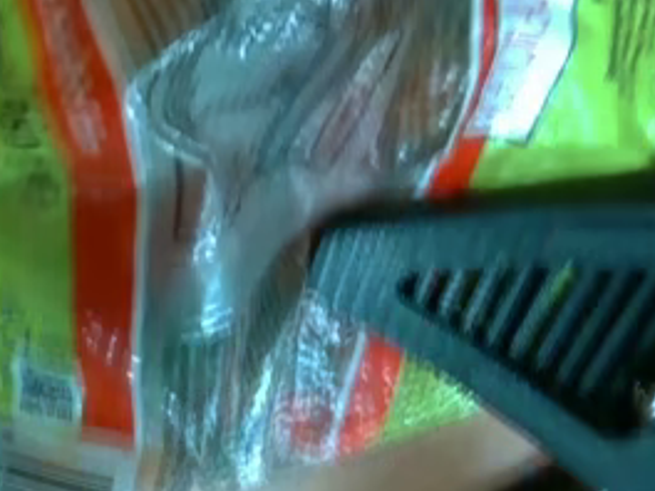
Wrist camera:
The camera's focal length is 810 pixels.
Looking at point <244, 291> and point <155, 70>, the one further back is point <244, 291>.
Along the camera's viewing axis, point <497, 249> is 13cm out.
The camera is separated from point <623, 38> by 14cm.
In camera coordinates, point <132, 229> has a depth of 11cm.
